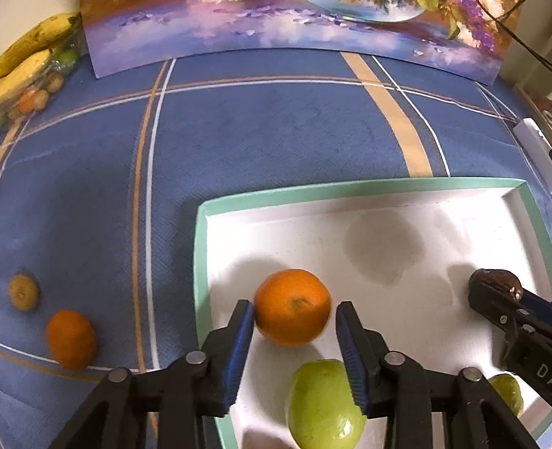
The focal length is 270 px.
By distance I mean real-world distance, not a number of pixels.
[INFO] the spot at pixel (127, 88) distance from the spot at pixel (456, 193): 32 centimeters
[INFO] depth to the spot at pixel (234, 278): 15 centimeters
[INFO] closer to viewer the spot at pixel (280, 74) vs the spot at pixel (456, 193): the spot at pixel (456, 193)
[INFO] the spot at pixel (127, 88) depth (from camera): 22 centimeters
[INFO] measured depth of the spot at pixel (183, 191): 17 centimeters
[INFO] camera-to-spot at pixel (229, 390) distance: 7 centimeters
